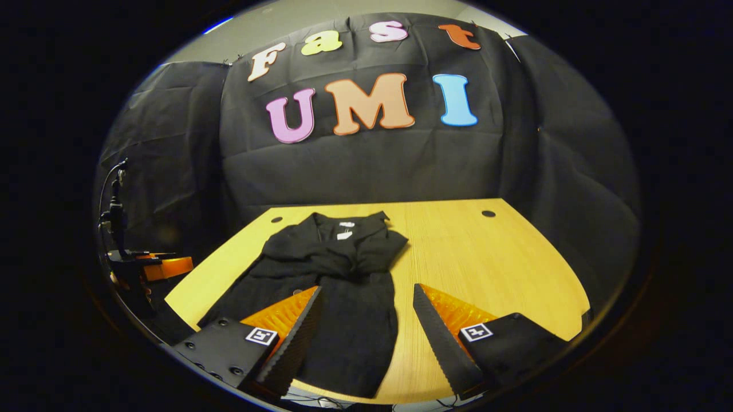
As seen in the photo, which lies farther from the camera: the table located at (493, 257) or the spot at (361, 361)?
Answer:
table located at (493, 257)
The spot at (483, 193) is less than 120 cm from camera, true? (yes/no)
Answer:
Yes.
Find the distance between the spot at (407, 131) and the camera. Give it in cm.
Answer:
68.0
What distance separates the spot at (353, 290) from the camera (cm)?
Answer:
34.4
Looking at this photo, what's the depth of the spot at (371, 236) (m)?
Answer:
0.505
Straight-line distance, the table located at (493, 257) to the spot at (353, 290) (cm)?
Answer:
33.6
